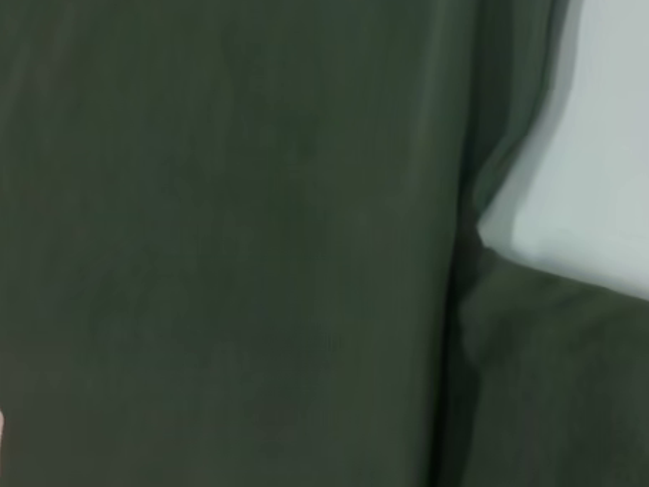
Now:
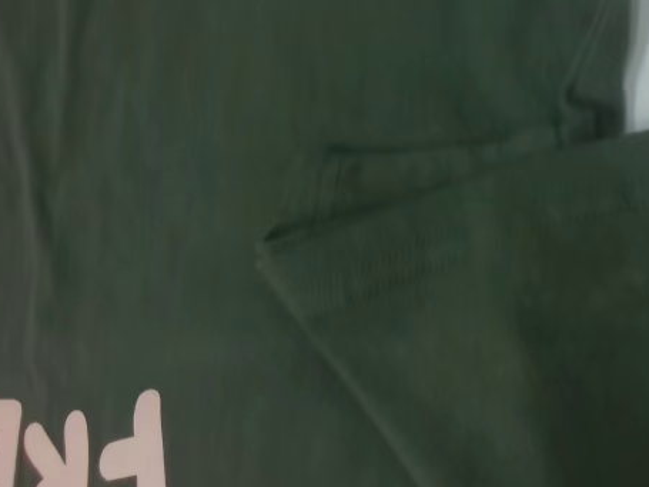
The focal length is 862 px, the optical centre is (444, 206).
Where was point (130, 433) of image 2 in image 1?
out of view
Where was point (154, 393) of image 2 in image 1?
out of view
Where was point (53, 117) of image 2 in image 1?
out of view
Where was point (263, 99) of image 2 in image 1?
[198, 107]
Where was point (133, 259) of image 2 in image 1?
[1, 252]
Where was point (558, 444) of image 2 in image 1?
out of view
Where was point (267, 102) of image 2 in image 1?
[203, 111]
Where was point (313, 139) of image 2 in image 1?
[251, 164]
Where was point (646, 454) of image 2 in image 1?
out of view
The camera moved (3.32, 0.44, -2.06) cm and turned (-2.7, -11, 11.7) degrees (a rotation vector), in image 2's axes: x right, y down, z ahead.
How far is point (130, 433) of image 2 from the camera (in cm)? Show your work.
Match in image 1: out of view, so can't triangulate
Estimated depth ≈ 29.6 cm
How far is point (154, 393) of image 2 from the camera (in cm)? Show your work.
Match in image 1: out of view, so can't triangulate
Estimated depth ≈ 29.5 cm
